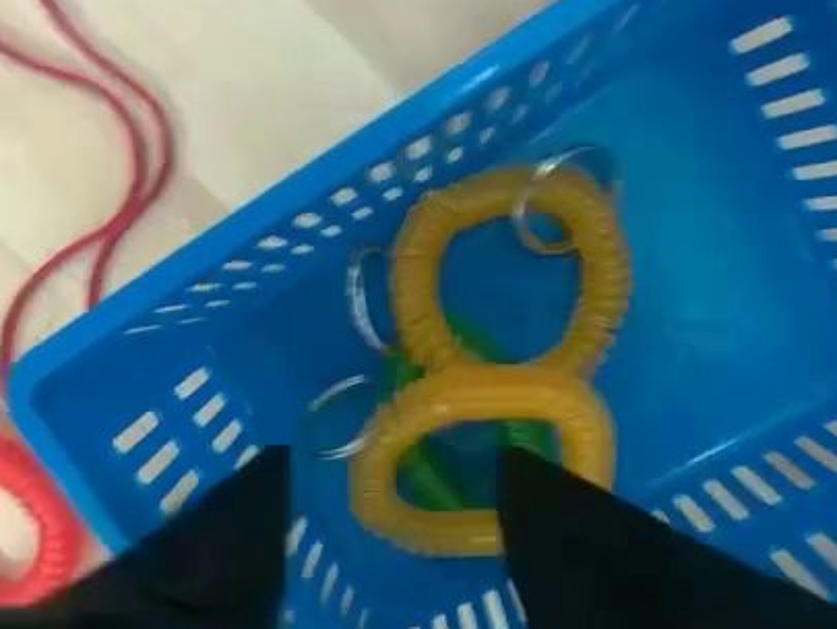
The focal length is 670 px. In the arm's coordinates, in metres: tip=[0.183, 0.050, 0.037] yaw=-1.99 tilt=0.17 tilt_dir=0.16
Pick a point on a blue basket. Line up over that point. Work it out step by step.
Blue basket: pixel (778, 102)
Going straight down, the gripper lands at: (397, 429)
Error right in the picture ≈ 0.074 m
Error up in the picture ≈ 0.063 m
Picture right, in the arm's axes = (cos(yaw), sin(yaw)) = (cos(-1.99), sin(-1.99)) = (-0.407, -0.913)
Picture up, in the arm's axes = (-sin(yaw), cos(yaw)) = (0.913, -0.407)
Move = error right × picture right + error up × picture up = 0.074 × (-0.407, -0.913) + 0.063 × (0.913, -0.407) = (0.027, -0.093) m
Target = tip + move = (0.183, 0.050) + (0.027, -0.093) = (0.210, -0.043) m
Distance to move = √(0.027² + (-0.093)²) = 0.097 m
Lined up before the move (within 0.02 m)? 0.097 ≥ 0.02, so no
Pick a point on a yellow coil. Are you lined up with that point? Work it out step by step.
Yellow coil: pixel (470, 392)
Going straight down, the gripper lands at: (397, 429)
Error right in the picture ≈ 0.013 m
Error up in the picture ≈ 0.008 m
Picture right, in the arm's axes = (cos(yaw), sin(yaw)) = (cos(-1.99), sin(-1.99)) = (-0.407, -0.913)
Picture up, in the arm's axes = (-sin(yaw), cos(yaw)) = (0.913, -0.407)
Move = error right × picture right + error up × picture up = 0.013 × (-0.407, -0.913) + 0.008 × (0.913, -0.407) = (0.002, -0.015) m
Target = tip + move = (0.183, 0.050) + (0.002, -0.015) = (0.185, 0.035) m
Distance to move = √(0.002² + (-0.015)²) = 0.015 m
Lined up (within 0.02 m)? 0.015 < 0.02, so yes
